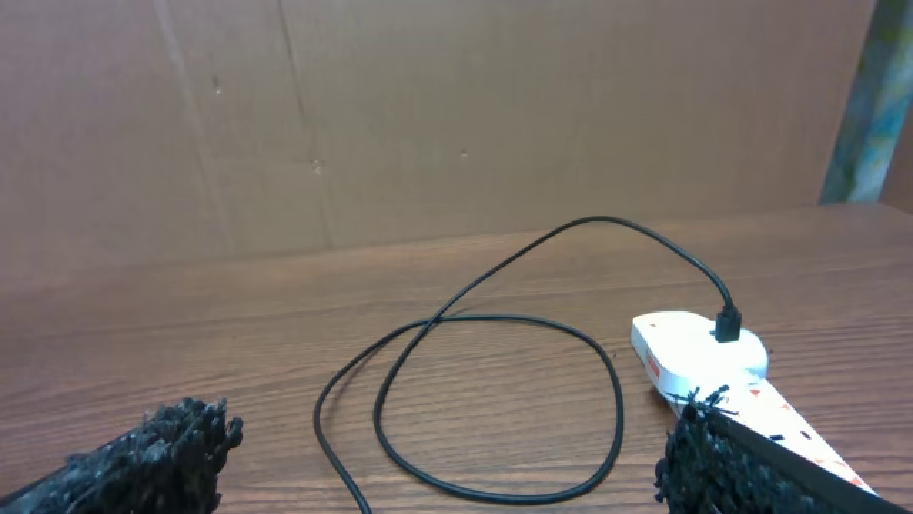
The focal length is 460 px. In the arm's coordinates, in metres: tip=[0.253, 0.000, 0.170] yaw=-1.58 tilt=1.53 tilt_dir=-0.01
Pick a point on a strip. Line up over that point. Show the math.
Strip: at (713, 363)
Where the gripper would land: below the picture
Error right in the picture ≈ 0.153 m
Error up in the picture ≈ 0.160 m
Picture right, in the arm's axes = (cos(yaw), sin(yaw)) = (cos(-1.58), sin(-1.58)) = (-0.009, -1.000)
Picture up, in the arm's axes = (-sin(yaw), cos(yaw)) = (1.000, -0.009)
Move = error right · picture right + error up · picture up = 0.153 · (-0.009, -1.000) + 0.160 · (1.000, -0.009) = (0.159, -0.154) m
New position = tip + move = (0.253, 0.000) + (0.159, -0.154) = (0.412, -0.154) m
Distance to move = √(0.159² + (-0.154)²) = 0.221 m
Lined up before moving (within 0.02 m)? 0.221 ≥ 0.02, so no
